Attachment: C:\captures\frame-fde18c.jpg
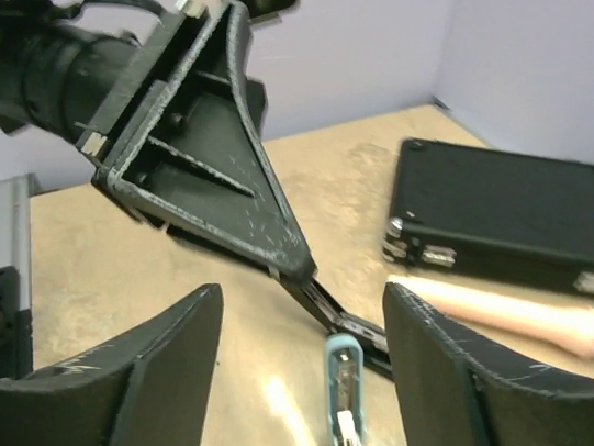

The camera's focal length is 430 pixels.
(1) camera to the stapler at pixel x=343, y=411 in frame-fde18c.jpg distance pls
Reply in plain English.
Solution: That's 33.6 cm.
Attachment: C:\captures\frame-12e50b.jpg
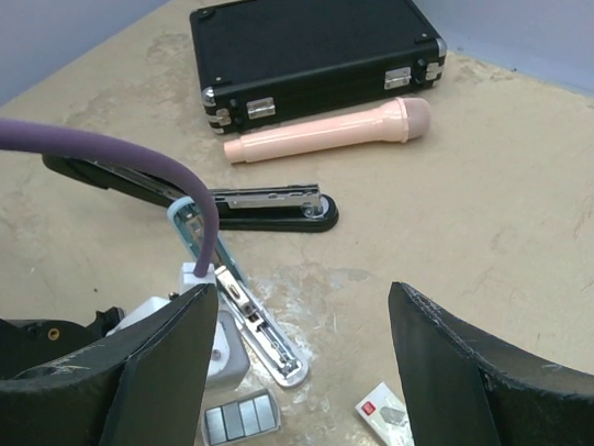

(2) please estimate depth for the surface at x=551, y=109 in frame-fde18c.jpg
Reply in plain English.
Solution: 64.4 cm, roughly.
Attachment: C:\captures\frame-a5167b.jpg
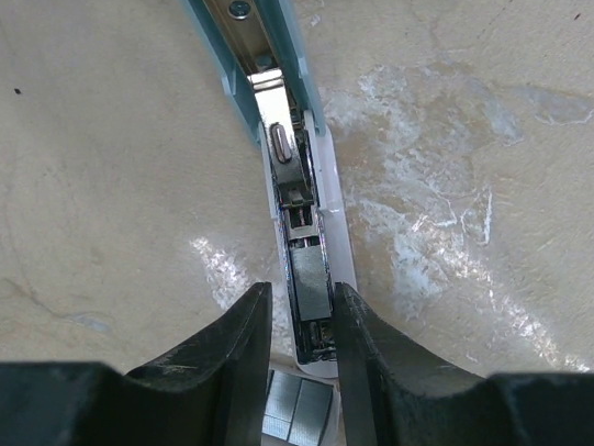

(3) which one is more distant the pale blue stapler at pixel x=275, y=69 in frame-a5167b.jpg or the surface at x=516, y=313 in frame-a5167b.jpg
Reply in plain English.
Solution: That's the surface at x=516, y=313 in frame-a5167b.jpg.
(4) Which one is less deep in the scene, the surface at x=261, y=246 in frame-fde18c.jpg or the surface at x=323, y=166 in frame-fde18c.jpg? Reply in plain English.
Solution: The surface at x=261, y=246 in frame-fde18c.jpg, it seems.
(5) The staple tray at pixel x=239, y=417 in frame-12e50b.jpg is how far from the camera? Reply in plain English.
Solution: Around 33.3 cm.
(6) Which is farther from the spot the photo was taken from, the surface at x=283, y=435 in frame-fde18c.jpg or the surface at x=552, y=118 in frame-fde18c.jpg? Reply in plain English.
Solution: The surface at x=552, y=118 in frame-fde18c.jpg is further away.
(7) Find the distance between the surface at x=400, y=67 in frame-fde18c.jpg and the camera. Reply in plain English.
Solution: 80.7 cm or so.
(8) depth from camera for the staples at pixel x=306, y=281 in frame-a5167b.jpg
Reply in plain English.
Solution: Depth: 15.6 cm.
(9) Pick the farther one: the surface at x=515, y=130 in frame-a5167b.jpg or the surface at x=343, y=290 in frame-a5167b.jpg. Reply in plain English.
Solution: The more distant is the surface at x=515, y=130 in frame-a5167b.jpg.
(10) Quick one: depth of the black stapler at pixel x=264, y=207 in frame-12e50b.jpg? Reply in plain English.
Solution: Roughly 44.5 cm from the viewpoint.
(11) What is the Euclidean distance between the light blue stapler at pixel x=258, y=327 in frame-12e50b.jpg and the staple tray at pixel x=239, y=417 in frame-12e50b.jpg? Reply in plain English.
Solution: 7.2 cm or so.
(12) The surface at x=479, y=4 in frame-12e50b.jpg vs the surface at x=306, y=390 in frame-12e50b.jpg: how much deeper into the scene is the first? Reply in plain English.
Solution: Around 22.4 cm, I think.
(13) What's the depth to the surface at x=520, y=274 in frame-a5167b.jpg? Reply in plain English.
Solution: Estimated at 16.4 cm.
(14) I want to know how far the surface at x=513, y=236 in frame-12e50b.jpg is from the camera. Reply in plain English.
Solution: Close to 41.7 cm.
